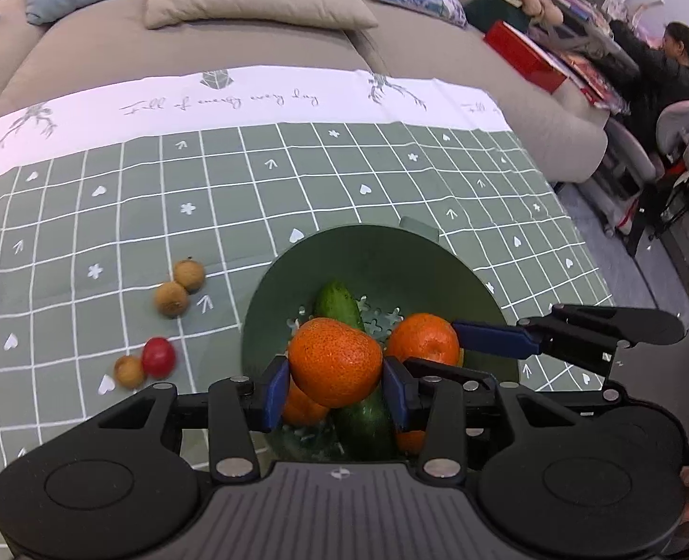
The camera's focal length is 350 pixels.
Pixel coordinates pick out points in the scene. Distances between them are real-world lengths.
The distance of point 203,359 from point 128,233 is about 0.137 m.
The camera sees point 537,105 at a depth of 0.762 m.
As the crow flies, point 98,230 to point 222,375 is 0.179 m.
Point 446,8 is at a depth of 0.778 m.
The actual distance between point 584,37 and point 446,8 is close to 0.794 m.
